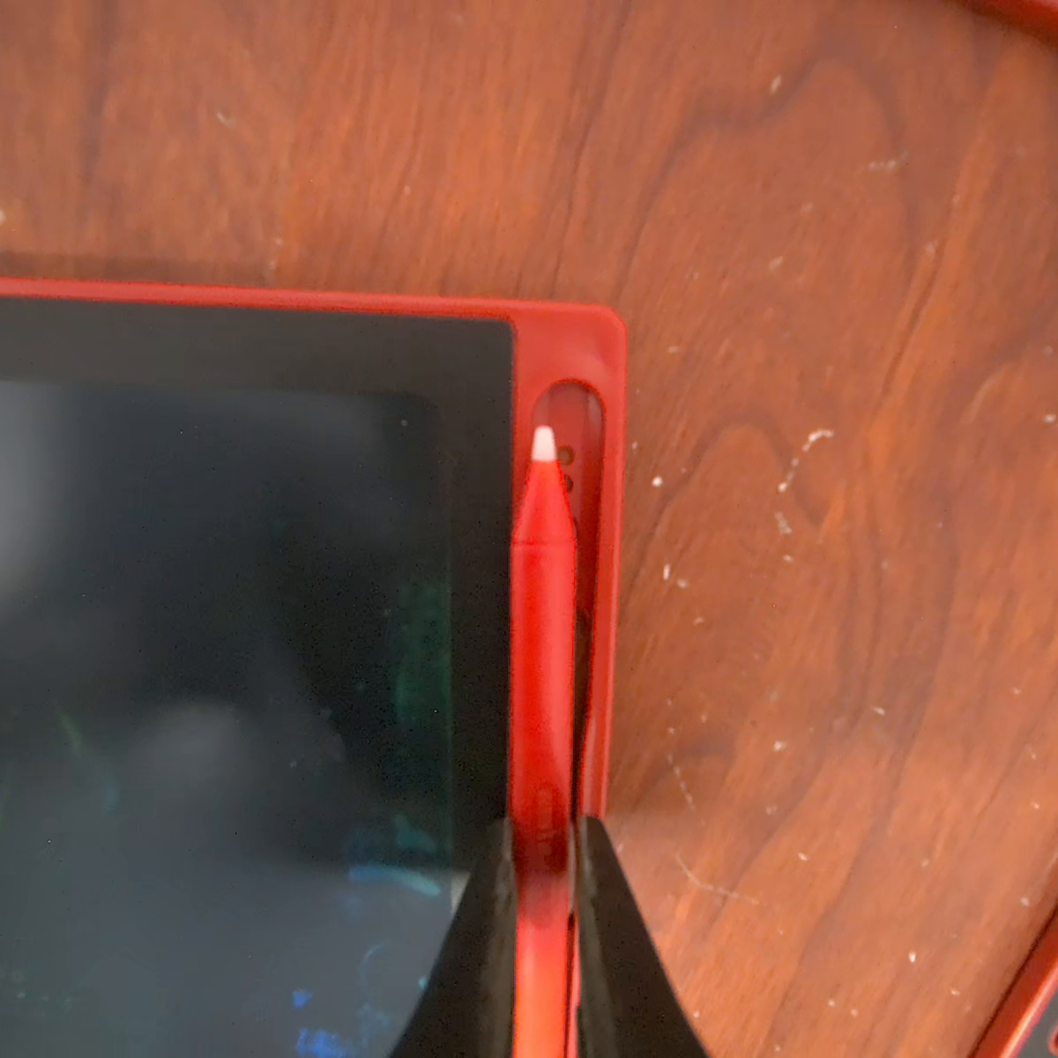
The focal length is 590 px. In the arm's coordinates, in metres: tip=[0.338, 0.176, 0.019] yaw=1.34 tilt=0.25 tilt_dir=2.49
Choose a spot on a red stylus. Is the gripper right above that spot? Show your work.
Red stylus: at (547, 548)
Spot straight below the gripper: (559, 840)
Error right in the image ~ -0.004 m
Error up in the image ~ 0.051 m
Image right, in the arm's axes = (cos(yaw), sin(yaw)) = (cos(1.34), sin(1.34)) = (0.229, 0.973)
Image up, in the arm's axes = (-sin(yaw), cos(yaw)) = (-0.973, 0.229)
Move = error right * image right + error up * image up = -0.004 * (0.229, 0.973) + 0.051 * (-0.973, 0.229) = (-0.051, 0.008) m
Target = tip + move = (0.338, 0.176) + (-0.051, 0.008) = (0.287, 0.184) m
Distance to move = sqrt((-0.051)**2 + 0.008**2) = 0.052 m
Lined up (within 0.02 m)? 0.052 >= 0.02, so no
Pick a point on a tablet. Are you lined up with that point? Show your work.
Tablet: at (123, 534)
Spot straight below the gripper: (559, 840)
Error right in the image ~ -0.060 m
Error up in the image ~ 0.051 m
Image right, in the arm's axes = (cos(yaw), sin(yaw)) = (cos(1.34), sin(1.34)) = (0.229, 0.973)
Image up, in the arm's axes = (-sin(yaw), cos(yaw)) = (-0.973, 0.229)
Move = error right * image right + error up * image up = -0.060 * (0.229, 0.973) + 0.051 * (-0.973, 0.229) = (-0.063, -0.047) m
Target = tip + move = (0.338, 0.176) + (-0.063, -0.047) = (0.275, 0.129) m
Distance to move = sqrt((-0.063)**2 + (-0.047)**2) = 0.079 m
Lined up (within 0.02 m)? 0.079 >= 0.02, so no
